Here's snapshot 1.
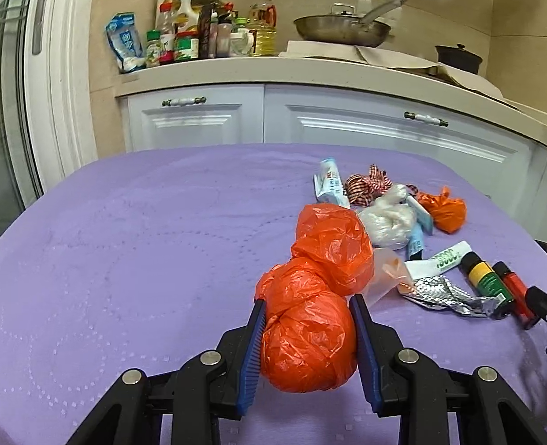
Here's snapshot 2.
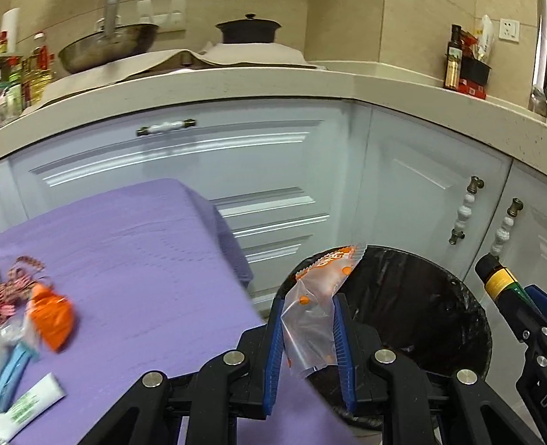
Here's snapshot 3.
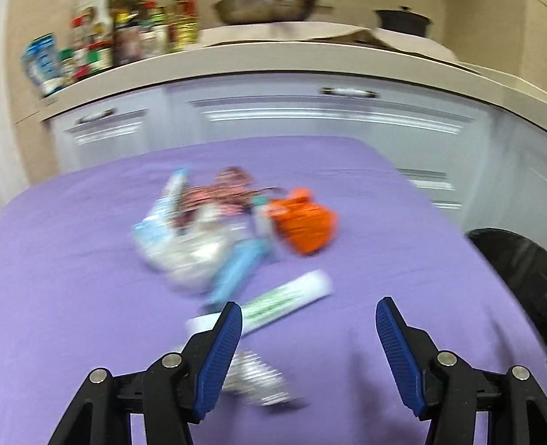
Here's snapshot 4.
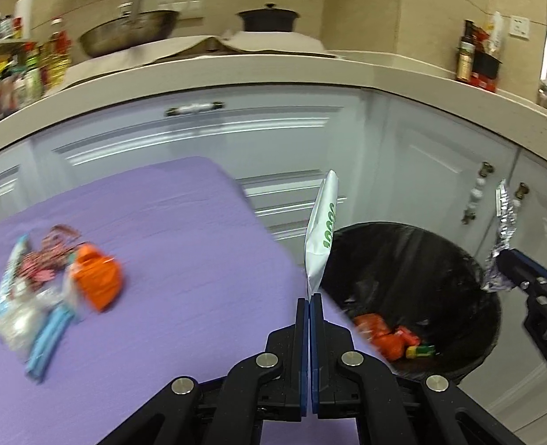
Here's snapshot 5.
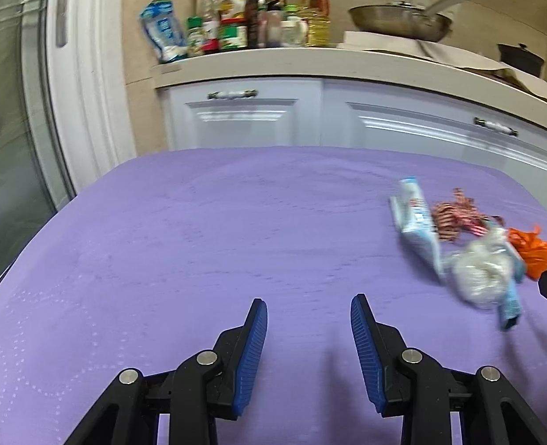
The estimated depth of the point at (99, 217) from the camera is 0.30 m.
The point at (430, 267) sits 0.20 m from the camera.
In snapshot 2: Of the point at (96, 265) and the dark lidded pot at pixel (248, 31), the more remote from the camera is the dark lidded pot at pixel (248, 31).
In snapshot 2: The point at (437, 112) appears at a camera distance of 0.34 m.
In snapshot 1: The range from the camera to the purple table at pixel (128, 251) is 0.23 m.
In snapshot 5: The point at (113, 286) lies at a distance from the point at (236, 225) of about 0.13 m.
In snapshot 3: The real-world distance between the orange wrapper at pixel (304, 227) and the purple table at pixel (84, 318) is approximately 0.20 m.
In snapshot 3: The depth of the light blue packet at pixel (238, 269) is 0.20 m.
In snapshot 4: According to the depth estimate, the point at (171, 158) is 0.54 m from the camera.
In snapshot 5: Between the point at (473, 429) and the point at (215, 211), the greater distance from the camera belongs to the point at (215, 211).
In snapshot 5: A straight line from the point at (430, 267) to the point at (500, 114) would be 0.49 m long.
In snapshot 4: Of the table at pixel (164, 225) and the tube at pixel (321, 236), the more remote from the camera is the table.
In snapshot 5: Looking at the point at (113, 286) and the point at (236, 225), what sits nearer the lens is the point at (113, 286).
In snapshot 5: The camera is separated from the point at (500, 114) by 0.40 m.
